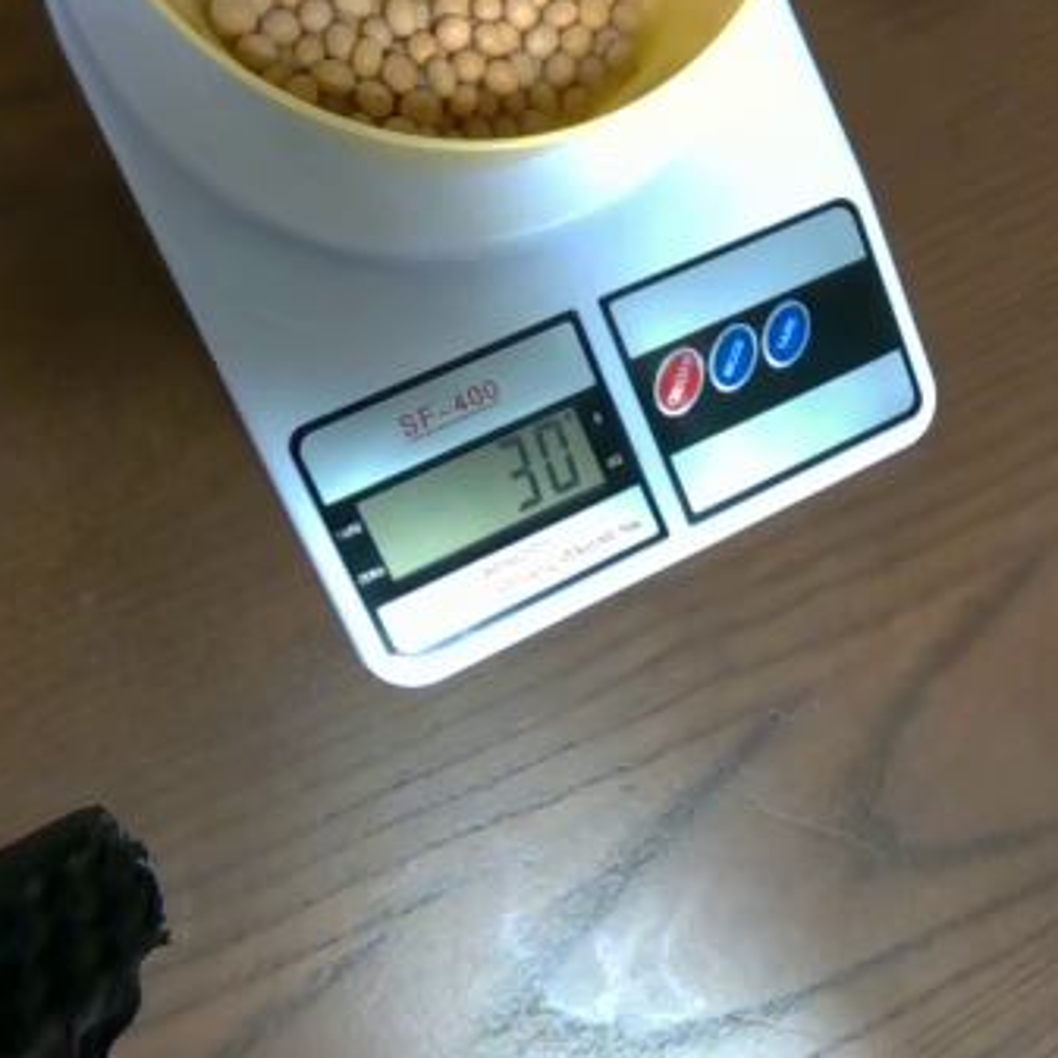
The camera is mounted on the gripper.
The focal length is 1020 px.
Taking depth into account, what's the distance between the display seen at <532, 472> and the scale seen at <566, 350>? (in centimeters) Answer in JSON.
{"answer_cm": 2.8}
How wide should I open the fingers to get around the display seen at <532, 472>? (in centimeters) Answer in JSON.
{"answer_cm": 1.9}
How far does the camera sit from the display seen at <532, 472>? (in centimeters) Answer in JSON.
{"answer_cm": 22.5}
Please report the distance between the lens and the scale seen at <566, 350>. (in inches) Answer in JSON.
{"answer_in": 8.8}
